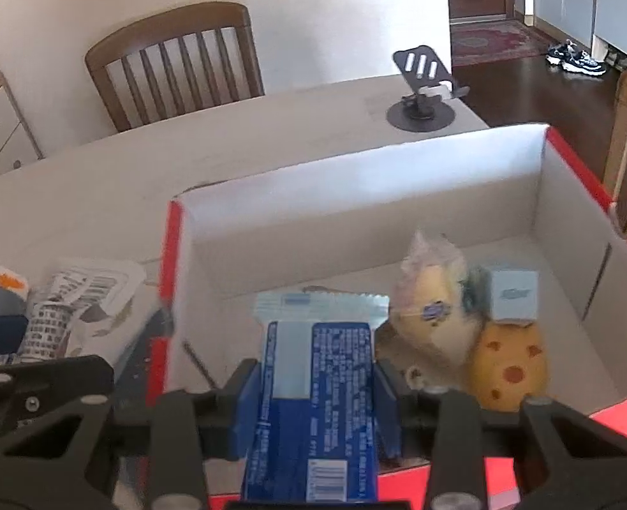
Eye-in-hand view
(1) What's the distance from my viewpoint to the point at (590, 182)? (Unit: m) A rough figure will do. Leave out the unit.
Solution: 0.27
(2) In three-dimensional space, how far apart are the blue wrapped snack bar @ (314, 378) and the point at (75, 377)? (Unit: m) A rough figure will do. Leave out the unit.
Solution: 0.08
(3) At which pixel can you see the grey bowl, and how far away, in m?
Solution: not found
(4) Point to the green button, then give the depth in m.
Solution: not in this picture
